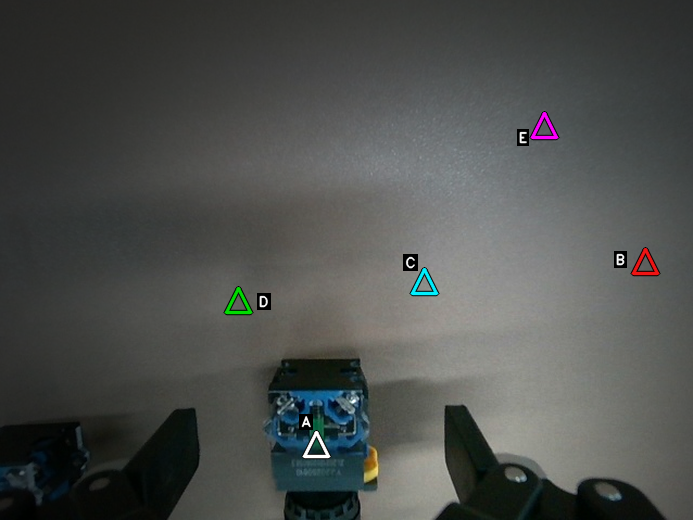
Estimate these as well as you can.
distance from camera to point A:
148 mm.
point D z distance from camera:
165 mm.
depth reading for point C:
164 mm.
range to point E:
154 mm.
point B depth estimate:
162 mm.
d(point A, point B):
143 mm.
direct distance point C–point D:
73 mm.
